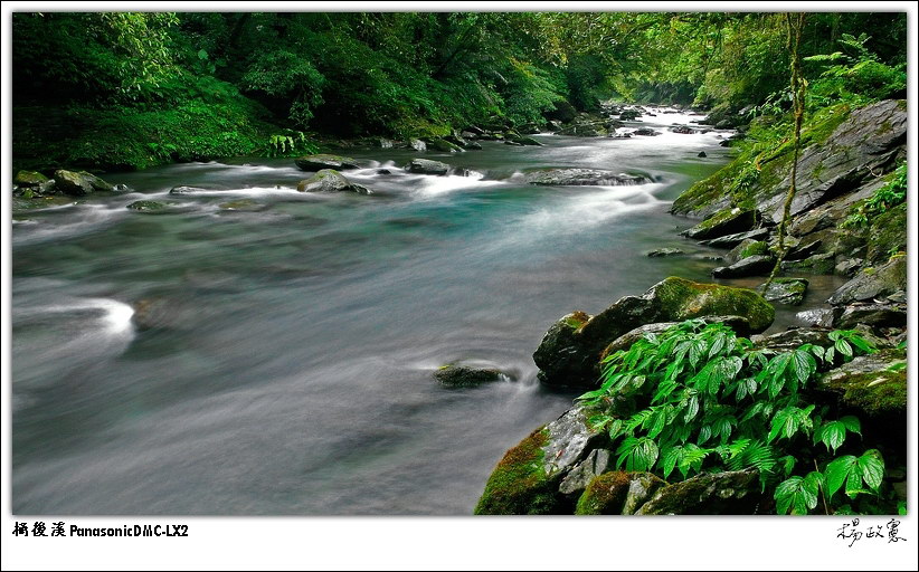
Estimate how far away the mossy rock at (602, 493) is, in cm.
228.1
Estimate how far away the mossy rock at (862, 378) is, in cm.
229.7
